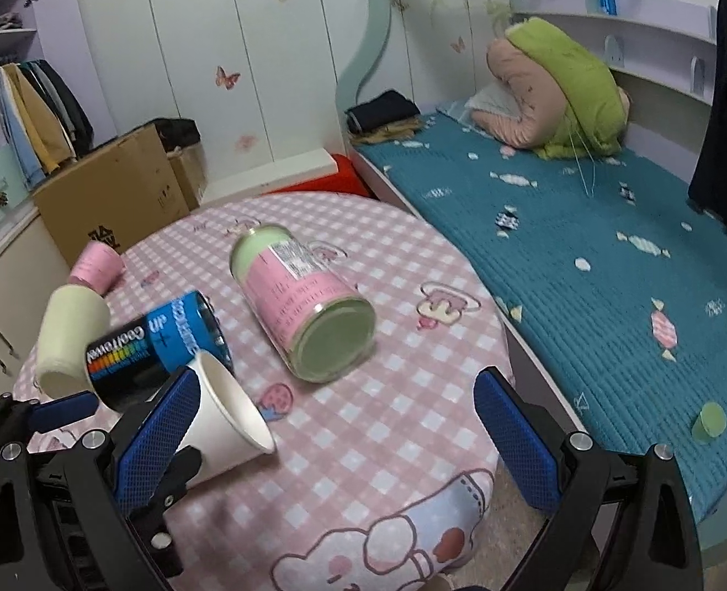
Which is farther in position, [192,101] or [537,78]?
[192,101]

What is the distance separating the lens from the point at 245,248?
27.1 cm

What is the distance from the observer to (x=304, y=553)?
0.146m

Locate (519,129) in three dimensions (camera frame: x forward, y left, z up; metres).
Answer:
(1.138, -0.634, 0.641)

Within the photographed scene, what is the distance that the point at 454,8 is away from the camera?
127.2 cm

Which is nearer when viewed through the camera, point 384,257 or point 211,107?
point 384,257

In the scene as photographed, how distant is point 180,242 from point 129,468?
17.50 inches

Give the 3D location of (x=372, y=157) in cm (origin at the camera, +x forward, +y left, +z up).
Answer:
(132.0, -4.3, 56.5)

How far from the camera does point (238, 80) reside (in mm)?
1292

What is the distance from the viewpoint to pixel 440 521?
0.500ft

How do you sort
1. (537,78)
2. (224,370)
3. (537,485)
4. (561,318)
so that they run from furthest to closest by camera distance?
1. (537,78)
2. (561,318)
3. (224,370)
4. (537,485)

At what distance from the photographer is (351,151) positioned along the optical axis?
5.042 ft

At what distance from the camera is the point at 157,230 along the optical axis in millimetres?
948

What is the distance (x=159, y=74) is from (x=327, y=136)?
3.030 feet

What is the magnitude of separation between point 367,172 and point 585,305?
1.063 meters

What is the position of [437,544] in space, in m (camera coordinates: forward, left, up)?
(0.142, -0.042, -0.132)

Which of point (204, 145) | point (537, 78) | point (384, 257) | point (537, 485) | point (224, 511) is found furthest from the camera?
point (204, 145)

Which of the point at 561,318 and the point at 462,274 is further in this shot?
the point at 561,318

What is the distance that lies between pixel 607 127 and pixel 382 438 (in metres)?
1.414

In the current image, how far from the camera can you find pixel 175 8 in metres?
0.948

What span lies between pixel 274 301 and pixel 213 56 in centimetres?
158.7

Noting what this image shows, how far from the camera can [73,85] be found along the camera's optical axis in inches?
36.06

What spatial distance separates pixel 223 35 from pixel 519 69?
4.294 ft
